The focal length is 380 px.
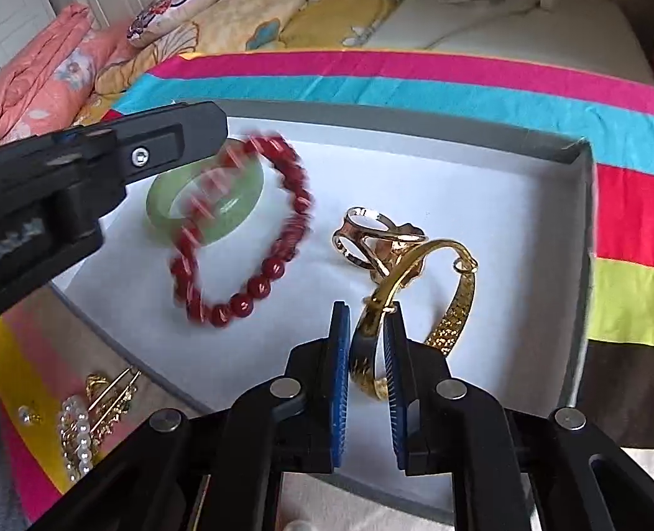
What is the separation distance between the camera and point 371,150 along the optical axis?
21.4cm

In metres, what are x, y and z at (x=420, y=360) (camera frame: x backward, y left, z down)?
(-0.094, -0.023, 0.025)

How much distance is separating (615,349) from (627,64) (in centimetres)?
59.2

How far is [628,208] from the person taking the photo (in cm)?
15.2

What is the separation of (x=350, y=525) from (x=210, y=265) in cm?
14.5

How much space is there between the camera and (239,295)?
0.177 meters

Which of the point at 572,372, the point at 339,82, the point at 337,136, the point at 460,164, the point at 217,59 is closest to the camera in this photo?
the point at 572,372

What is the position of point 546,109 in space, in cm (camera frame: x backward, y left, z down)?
(-20.4, -14.3, -9.9)

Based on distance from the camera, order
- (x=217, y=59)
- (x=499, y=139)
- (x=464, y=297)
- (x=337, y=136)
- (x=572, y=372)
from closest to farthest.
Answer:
(x=572, y=372)
(x=464, y=297)
(x=499, y=139)
(x=337, y=136)
(x=217, y=59)

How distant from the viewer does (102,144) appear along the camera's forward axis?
2.78 inches

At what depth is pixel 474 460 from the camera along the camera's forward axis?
58 mm

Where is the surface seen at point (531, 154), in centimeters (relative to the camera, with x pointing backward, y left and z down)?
(-16.7, -10.2, -5.4)

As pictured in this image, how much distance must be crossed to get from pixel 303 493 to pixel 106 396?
0.382 feet

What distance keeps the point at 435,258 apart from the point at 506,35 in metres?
0.581

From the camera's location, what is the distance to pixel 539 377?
126mm

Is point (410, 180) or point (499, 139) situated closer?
point (499, 139)

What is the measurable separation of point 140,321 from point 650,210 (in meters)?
0.284

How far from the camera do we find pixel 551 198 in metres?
0.164

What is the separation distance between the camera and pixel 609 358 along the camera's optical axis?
0.402 feet

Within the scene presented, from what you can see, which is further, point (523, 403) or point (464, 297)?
point (464, 297)

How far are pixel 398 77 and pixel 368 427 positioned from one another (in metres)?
0.238

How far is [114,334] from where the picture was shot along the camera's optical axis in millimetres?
194
